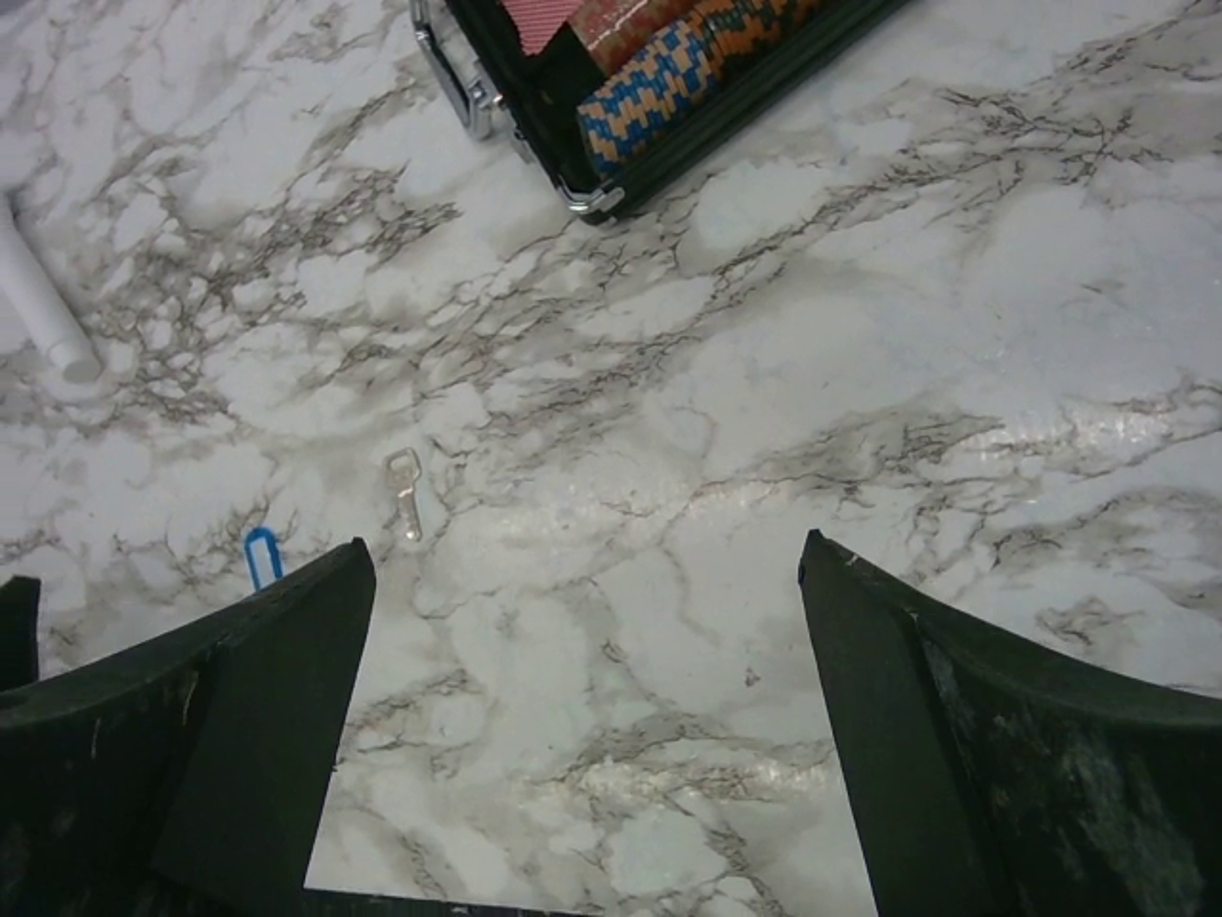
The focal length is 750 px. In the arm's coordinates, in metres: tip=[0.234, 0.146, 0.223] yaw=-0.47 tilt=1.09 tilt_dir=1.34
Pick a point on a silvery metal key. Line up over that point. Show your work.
Silvery metal key: pixel (401, 463)
Where the gripper would land: (796, 577)
Offset right in the image: about -0.220 m
Offset up in the image: about 0.069 m
Image right, in the arm's axes = (cos(yaw), sin(yaw)) = (cos(-0.47), sin(-0.47)) = (0.892, -0.453)
Image up, in the arm's axes = (-sin(yaw), cos(yaw)) = (0.453, 0.892)
Move = offset right * image right + offset up * image up = -0.220 * (0.892, -0.453) + 0.069 * (0.453, 0.892) = (-0.165, 0.161) m
New position = tip + move = (0.234, 0.146) + (-0.165, 0.161) = (0.069, 0.307) m
Distance to move = sqrt((-0.165)^2 + 0.161^2) = 0.231 m
Lined up before the move (within 0.02 m)? 0.231 >= 0.02, so no
